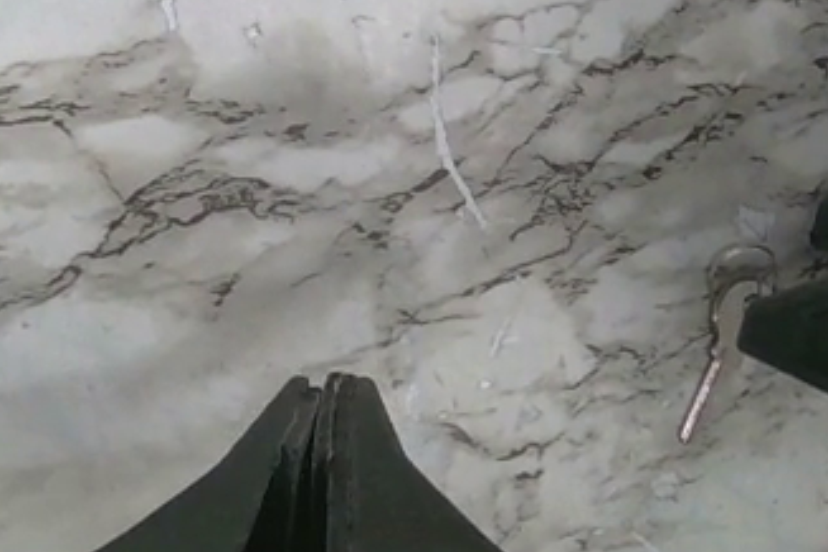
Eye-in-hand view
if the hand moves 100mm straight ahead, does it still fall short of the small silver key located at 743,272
No.
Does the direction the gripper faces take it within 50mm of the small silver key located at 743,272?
No.
